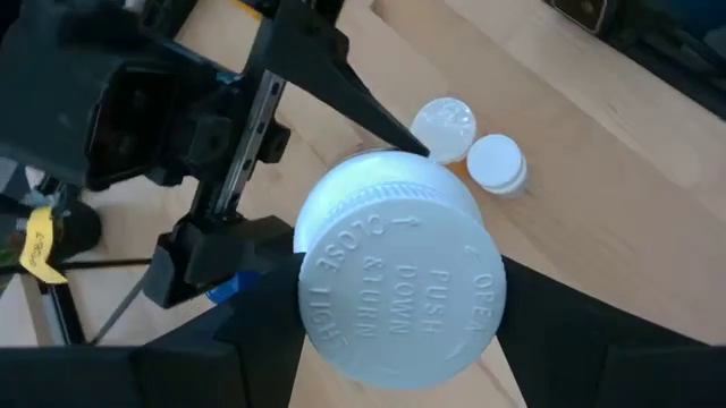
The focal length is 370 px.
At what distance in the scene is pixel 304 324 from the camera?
9.0cm

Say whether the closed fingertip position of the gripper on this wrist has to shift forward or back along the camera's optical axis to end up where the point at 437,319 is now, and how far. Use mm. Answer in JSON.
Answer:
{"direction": "back", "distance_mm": 21}

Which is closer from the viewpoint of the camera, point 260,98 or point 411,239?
point 411,239

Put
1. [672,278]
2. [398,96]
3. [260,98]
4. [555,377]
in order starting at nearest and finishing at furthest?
[555,377] → [260,98] → [672,278] → [398,96]

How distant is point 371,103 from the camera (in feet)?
0.487

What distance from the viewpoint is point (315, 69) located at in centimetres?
14.7

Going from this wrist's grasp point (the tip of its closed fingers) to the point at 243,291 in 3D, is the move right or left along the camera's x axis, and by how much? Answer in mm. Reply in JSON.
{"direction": "left", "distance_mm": 37}

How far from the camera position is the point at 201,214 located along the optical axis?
0.597 ft

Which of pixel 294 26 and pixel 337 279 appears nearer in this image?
pixel 337 279

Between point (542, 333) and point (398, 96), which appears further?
point (398, 96)

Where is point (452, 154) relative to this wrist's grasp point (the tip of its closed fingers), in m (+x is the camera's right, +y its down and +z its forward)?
(0.047, -0.054, 0.134)

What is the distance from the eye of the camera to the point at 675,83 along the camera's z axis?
24.1 cm

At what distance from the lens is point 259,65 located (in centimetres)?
16.7

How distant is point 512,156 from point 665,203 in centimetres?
11.1

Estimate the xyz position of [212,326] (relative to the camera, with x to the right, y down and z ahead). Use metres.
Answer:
(-0.027, 0.021, 0.064)

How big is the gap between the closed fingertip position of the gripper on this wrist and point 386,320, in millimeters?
23

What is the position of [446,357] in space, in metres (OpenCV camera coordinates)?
(0.020, 0.038, 0.091)

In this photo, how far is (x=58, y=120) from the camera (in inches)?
4.64

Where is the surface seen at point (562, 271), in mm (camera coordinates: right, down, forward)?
(142, 46, 264)

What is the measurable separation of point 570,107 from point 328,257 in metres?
0.260

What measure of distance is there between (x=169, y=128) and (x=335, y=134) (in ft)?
0.738

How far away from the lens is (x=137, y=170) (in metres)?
0.147

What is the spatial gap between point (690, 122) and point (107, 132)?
32.1cm

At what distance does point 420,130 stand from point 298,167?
0.172 metres

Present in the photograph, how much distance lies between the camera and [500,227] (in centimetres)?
28.7

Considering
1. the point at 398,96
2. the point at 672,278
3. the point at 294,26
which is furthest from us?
the point at 398,96

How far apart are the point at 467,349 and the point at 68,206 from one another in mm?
616
